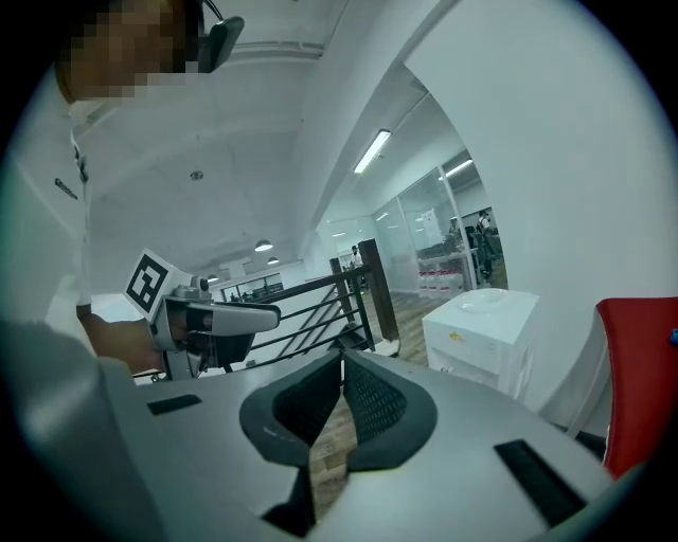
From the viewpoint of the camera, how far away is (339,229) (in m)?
4.239

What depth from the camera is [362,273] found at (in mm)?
1597

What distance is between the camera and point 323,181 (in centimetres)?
194.1

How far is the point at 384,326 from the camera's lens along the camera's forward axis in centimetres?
170.8

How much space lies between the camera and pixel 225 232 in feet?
13.517

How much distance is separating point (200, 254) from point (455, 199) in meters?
6.987

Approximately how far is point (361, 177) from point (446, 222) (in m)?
2.313

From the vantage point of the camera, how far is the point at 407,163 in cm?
277.4

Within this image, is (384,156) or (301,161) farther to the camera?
(384,156)

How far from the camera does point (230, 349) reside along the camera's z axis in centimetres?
17.9

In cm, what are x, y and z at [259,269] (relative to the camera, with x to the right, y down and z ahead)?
(-290.8, -8.2, 518.1)

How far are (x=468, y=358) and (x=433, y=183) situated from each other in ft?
10.521

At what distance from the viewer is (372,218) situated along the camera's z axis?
173.50 inches

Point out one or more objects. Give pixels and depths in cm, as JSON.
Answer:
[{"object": "dispenser", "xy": [482, 324], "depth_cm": 31.2}]

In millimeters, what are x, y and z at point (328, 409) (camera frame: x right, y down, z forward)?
(-9, 88, 83)

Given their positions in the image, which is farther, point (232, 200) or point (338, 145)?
point (232, 200)

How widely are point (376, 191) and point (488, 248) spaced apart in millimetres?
3174
